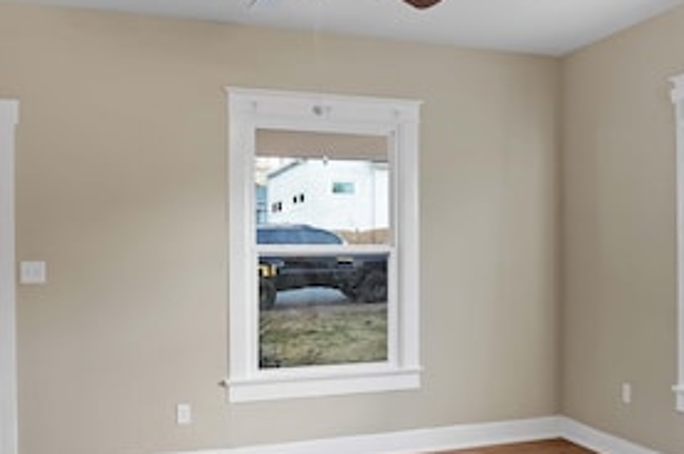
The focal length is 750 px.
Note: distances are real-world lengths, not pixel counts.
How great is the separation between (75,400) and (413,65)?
9.35ft

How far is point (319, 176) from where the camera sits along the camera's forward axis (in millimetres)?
4737

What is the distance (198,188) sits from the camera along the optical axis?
4.40 m

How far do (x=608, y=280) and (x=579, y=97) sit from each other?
1245mm

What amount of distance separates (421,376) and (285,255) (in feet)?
3.86

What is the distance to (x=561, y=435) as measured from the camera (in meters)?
5.05

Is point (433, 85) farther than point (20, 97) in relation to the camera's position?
Yes

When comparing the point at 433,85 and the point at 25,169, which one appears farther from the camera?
the point at 433,85

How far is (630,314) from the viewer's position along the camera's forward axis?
445 centimetres

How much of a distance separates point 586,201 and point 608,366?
107cm

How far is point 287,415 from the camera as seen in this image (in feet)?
14.9

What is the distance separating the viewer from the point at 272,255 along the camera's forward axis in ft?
15.2

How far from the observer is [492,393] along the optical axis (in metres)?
4.97

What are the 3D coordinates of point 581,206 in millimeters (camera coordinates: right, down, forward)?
(1601, -136, 4921)

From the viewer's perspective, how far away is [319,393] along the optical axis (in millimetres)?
4606

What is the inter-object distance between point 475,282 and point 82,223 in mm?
2464

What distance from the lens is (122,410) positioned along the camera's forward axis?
4238mm

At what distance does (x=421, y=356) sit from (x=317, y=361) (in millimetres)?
676

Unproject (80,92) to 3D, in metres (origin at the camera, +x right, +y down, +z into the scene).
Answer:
(-1.43, -0.74, 4.22)

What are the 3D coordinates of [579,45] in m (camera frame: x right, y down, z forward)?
(1.57, -1.19, 4.88)
